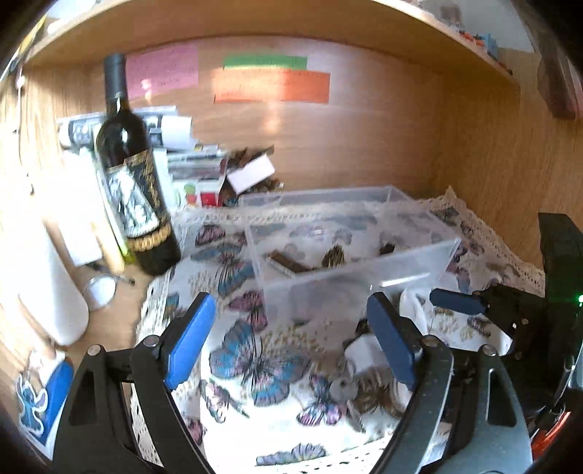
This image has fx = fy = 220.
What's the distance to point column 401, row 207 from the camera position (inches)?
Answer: Close to 13.3 inches.
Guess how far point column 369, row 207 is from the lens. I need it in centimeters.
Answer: I'd estimate 43.0 centimeters.
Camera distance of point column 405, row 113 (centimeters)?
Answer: 39.8 centimeters from the camera.
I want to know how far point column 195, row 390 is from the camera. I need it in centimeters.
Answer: That's 14.6 centimeters.
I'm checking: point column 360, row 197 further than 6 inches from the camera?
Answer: yes
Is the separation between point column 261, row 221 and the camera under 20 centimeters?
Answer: no
